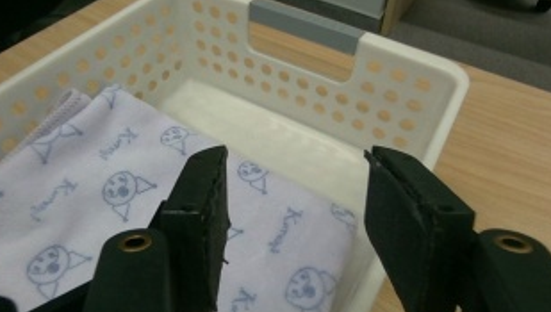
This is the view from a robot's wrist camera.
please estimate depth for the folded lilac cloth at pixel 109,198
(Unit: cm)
21.3 centimetres
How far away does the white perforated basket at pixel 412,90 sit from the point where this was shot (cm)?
22.6 centimetres
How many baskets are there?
One basket.
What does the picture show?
A black two-fingered gripper is over a white plastic basket with a folded, printed cloth in it, on a wood-grain surface.
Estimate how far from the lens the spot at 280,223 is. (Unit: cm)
20.5 centimetres
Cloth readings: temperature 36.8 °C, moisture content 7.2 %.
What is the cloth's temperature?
The cloth's temperature is 36.8 °C.
